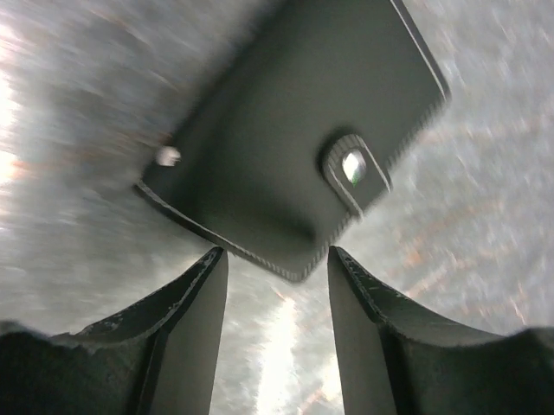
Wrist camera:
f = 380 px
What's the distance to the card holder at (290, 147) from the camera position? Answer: 13.7 centimeters
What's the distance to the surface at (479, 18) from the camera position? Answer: 16.3 centimeters
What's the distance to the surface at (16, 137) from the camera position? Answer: 11.1 centimeters
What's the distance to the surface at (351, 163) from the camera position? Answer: 15.2 centimeters
